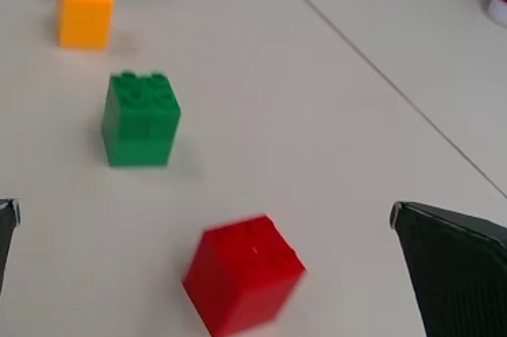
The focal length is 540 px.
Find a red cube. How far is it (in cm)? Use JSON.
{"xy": [243, 274], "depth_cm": 19.7}
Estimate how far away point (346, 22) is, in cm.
46.7
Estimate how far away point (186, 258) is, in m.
0.240
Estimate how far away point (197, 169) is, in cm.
28.4
